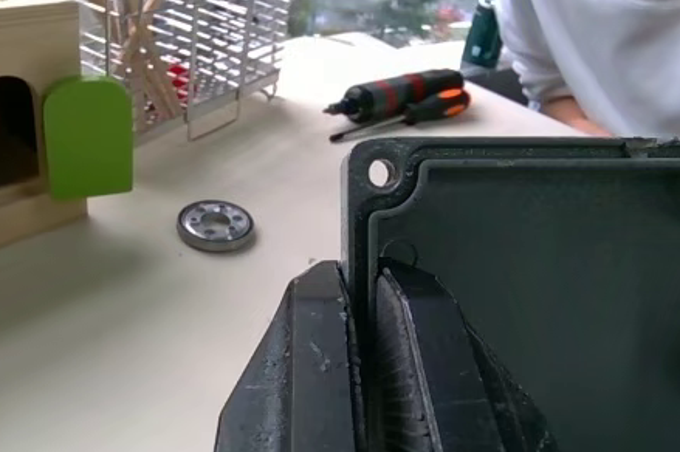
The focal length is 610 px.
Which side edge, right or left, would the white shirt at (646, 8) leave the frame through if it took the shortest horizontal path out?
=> right
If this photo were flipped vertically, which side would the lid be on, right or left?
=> right
